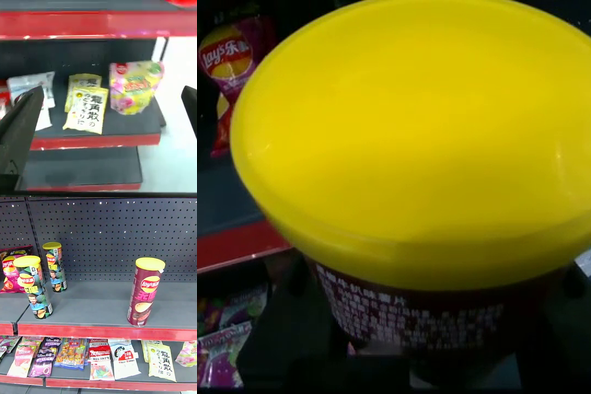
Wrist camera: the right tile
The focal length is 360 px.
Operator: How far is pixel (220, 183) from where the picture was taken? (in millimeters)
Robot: 463 mm.
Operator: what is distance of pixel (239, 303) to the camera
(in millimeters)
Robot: 796 mm.
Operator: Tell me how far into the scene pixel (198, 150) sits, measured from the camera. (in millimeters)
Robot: 542 mm.
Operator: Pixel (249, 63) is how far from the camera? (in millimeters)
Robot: 487 mm.
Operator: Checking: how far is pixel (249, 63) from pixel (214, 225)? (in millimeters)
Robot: 239 mm.
